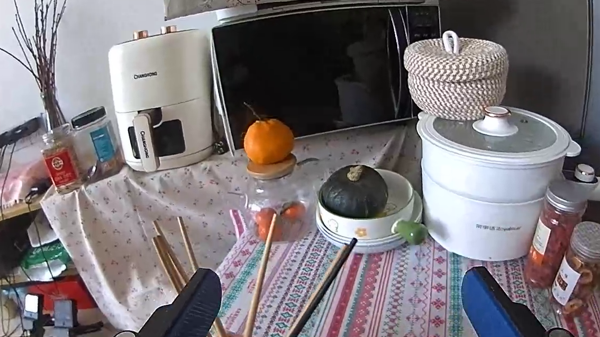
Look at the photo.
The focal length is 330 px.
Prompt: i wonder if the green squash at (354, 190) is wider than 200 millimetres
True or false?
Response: false

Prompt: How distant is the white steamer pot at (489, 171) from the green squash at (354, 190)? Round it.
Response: about 19 centimetres

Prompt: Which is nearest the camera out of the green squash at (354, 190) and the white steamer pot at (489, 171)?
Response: the white steamer pot

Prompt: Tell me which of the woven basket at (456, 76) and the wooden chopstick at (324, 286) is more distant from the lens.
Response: the woven basket

